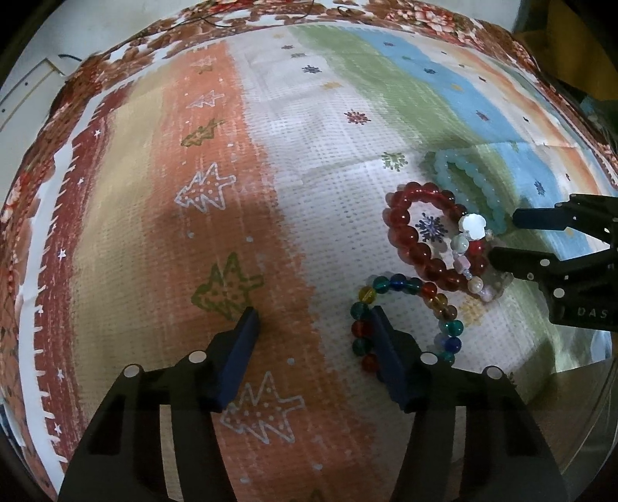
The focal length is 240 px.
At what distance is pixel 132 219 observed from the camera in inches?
5.32

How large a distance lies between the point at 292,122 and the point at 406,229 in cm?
12.4

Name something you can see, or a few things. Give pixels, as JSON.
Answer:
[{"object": "multicolour bracelet", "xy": [405, 316]}]

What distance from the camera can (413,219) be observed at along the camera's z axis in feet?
0.455

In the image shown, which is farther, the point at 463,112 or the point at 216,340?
the point at 463,112

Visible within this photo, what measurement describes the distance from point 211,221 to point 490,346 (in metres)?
0.187

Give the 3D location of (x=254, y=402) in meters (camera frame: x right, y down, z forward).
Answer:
(-0.028, 0.070, 0.095)

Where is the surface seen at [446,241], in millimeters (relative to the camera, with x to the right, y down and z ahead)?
(84, -9, 133)

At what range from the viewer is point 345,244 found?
13.1 centimetres

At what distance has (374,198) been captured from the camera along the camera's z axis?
14.4 cm

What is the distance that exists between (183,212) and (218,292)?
0.061 m

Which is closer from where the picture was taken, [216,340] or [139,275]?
[216,340]

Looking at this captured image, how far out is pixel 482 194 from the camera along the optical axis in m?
0.151

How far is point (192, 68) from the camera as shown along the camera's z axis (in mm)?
234

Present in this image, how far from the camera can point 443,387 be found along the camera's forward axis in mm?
58

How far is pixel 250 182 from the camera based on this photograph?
0.146 m

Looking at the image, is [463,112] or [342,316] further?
[463,112]

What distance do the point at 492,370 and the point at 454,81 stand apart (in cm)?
38.6
